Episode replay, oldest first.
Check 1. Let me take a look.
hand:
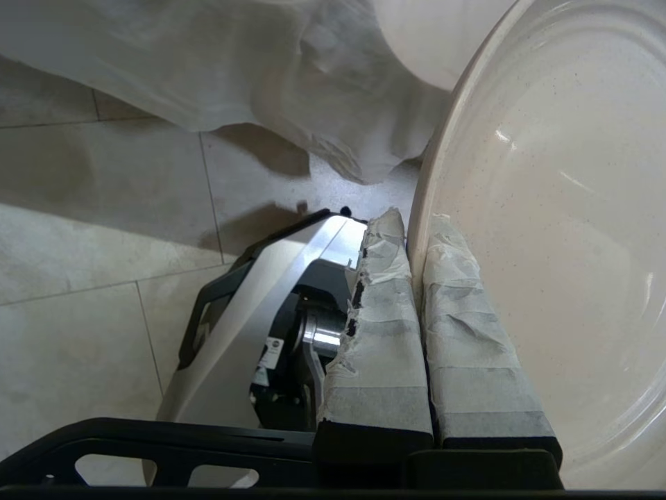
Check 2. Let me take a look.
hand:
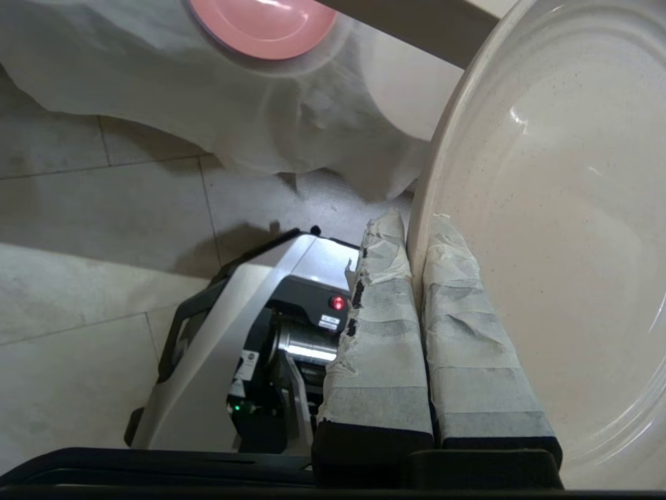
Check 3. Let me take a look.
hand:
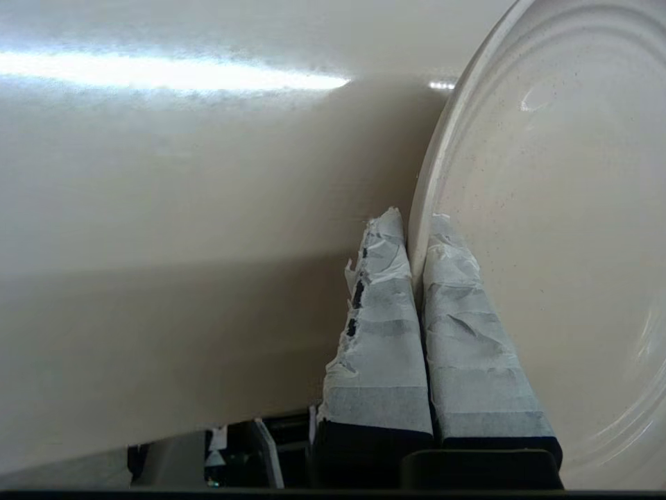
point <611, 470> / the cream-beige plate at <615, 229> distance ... 99 mm
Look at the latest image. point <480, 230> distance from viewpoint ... 158 mm
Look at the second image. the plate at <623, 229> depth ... 171 mm
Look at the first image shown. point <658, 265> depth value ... 177 mm
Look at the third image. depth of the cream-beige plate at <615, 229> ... 174 mm
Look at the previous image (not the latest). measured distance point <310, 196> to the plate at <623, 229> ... 995 mm
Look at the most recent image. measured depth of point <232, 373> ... 199 mm
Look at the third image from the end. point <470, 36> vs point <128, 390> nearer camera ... point <470, 36>
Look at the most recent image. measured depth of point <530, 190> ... 161 mm
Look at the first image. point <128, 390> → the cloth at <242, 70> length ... 765 mm
